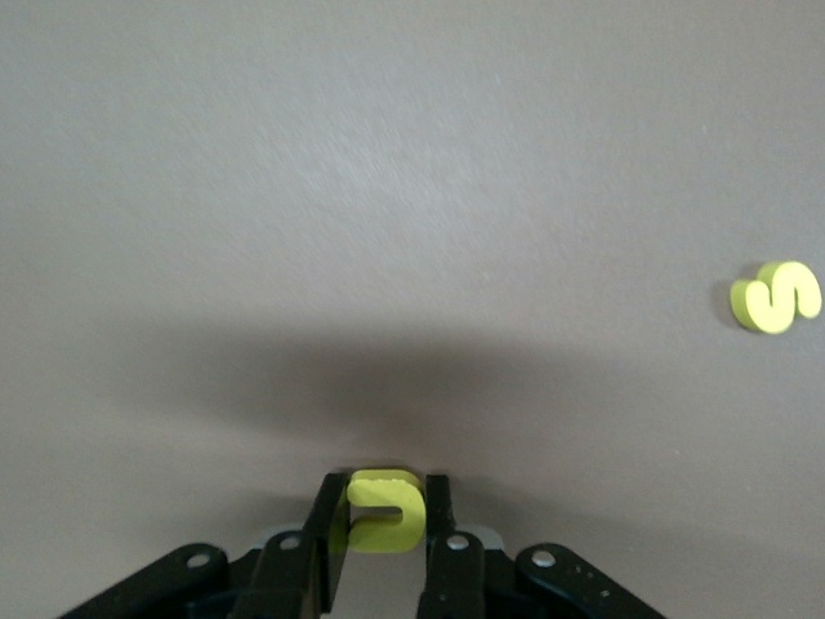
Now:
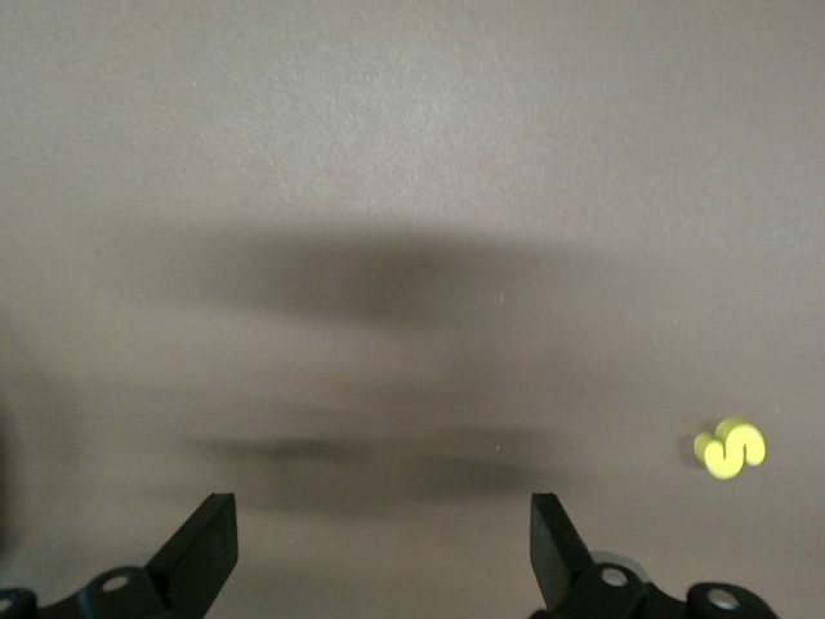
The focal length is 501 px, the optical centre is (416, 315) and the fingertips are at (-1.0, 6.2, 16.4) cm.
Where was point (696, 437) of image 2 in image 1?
[732, 285]
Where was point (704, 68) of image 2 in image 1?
out of view
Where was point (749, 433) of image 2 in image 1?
[799, 272]
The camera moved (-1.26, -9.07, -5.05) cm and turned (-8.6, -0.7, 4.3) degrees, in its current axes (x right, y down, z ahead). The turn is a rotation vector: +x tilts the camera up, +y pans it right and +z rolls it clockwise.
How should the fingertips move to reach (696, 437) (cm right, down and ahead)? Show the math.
Match in image 1: (732, 285)
Lens distortion: small
With the camera's turn undone = (732, 285) rotated by (8.6, 0.7, -4.3) degrees = (742, 183)
Shift in y = 183 - 437 = -254 px
Pixels from centre = 183 - 315 = -132 px
Depth = (focal length * move down - pixels from centre * move ahead) / shift = (501 * (-9.07) - (-132) * (-5.05)) / (-254) = (-4544.07 - 666.6) / (-254) = -5210.67 / (-254) = 20.5 cm
Right of the camera: about 11.6 cm
Down from the camera: about 5.1 cm
Offset = (right, down, depth) - fingertips = (11.6, 5.1, 20.5) - (-1.0, 6.2, 16.4) = (12.6, -1.1, 4.1) cm
Would the fingertips close on that exact spot? no
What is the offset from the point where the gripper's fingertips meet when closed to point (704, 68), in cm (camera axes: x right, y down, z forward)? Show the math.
Match in image 1: out of view, so can't triangulate
Depth by eye: about 17.4 cm
Right of the camera: about 10.1 cm
Down from the camera: about -8.7 cm
Offset = (right, down, depth) - fingertips = (10.1, -8.7, 17.4) - (-1.0, 6.2, 16.4) = (11.1, -14.9, 1.0) cm
Would the fingertips close on that exact spot? no
